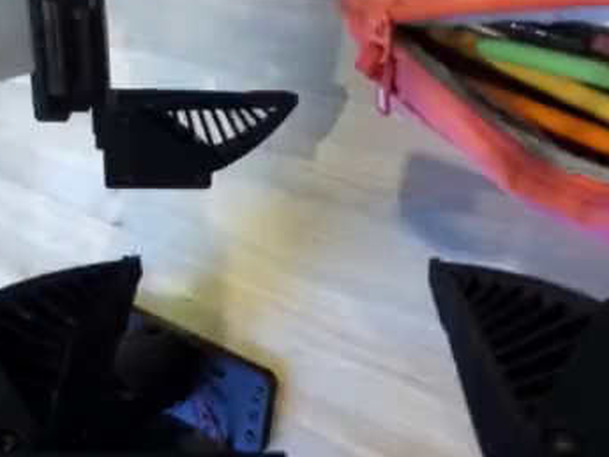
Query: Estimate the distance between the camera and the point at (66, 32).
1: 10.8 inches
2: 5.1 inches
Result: 1: 10.8 inches
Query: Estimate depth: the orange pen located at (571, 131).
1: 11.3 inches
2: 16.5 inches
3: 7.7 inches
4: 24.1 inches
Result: 1: 11.3 inches
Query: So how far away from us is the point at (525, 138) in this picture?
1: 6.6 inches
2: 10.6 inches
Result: 2: 10.6 inches
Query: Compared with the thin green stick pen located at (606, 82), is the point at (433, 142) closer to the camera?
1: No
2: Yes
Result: 1: No
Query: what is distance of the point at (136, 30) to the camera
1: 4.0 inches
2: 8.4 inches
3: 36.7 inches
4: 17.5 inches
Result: 4: 17.5 inches
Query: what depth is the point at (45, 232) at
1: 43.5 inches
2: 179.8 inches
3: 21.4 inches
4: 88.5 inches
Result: 3: 21.4 inches
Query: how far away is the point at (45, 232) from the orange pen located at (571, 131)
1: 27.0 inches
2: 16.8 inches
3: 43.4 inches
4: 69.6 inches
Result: 2: 16.8 inches
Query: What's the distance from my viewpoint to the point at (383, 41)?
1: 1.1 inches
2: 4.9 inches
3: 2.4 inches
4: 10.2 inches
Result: 4: 10.2 inches
